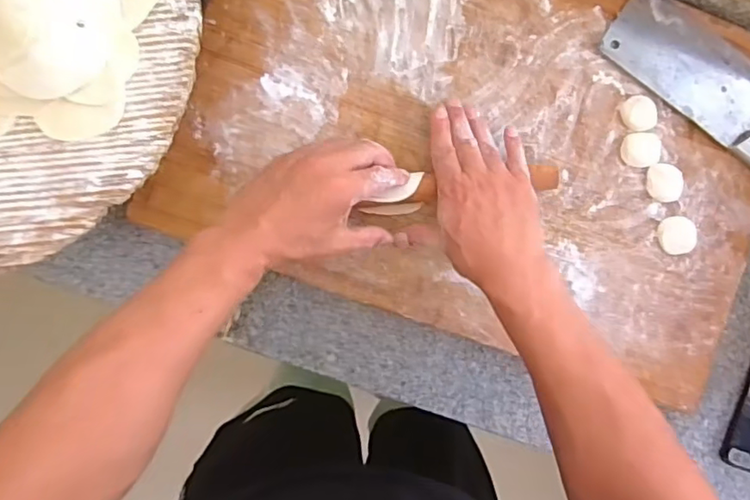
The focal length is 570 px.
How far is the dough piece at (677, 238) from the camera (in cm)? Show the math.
Edge pixels: (656, 235), (697, 235)
Physical size ≈ 4.1 cm
Apparent size = 697 - 656 = 41 px
Depth = focal length * physical size / apparent size = 570 * 4.1 / 41 = 57.0 cm
